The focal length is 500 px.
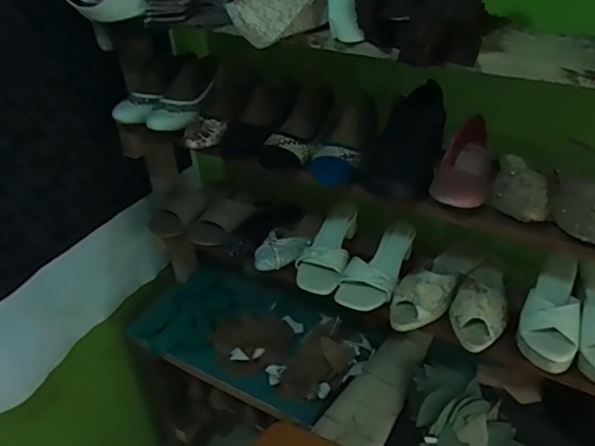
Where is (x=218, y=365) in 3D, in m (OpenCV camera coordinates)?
(-0.175, 0.315, 1.112)

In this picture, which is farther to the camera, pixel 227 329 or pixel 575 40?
pixel 227 329

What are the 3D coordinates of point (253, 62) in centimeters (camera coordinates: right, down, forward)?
(-7.9, -28.6, 89.4)

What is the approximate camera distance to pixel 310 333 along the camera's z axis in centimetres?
114.1

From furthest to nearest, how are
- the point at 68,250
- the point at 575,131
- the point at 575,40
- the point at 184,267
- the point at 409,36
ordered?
the point at 184,267 > the point at 68,250 > the point at 575,131 > the point at 575,40 > the point at 409,36

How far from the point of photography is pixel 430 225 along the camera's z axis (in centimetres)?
112.1

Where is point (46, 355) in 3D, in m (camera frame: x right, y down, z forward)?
(-0.522, 0.276, 1.047)

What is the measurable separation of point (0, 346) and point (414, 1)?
936 millimetres

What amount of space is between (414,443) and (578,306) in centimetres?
36.8

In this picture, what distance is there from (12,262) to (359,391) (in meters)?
0.67

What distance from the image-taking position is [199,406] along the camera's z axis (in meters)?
1.29

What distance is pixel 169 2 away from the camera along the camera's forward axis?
711 mm

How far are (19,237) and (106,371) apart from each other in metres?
0.43

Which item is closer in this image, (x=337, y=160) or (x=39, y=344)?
(x=337, y=160)

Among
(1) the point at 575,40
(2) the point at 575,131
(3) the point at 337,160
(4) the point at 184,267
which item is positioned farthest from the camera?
(4) the point at 184,267

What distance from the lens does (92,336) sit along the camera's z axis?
114.7 centimetres

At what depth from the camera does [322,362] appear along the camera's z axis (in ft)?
3.39

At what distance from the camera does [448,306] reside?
0.84 metres

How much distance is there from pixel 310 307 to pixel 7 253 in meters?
0.64

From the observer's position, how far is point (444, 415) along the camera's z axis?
898 mm

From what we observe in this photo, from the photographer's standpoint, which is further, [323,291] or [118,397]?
[118,397]

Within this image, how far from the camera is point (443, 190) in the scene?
71.8 cm

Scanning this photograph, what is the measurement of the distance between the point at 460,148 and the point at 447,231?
32.3cm
